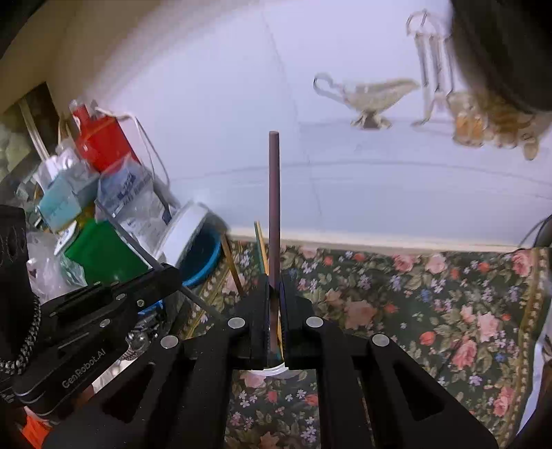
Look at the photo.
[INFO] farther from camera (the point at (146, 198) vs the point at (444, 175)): point at (146, 198)
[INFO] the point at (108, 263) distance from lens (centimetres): 37.0
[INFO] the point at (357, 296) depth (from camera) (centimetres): 33.9
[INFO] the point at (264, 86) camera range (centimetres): 24.3
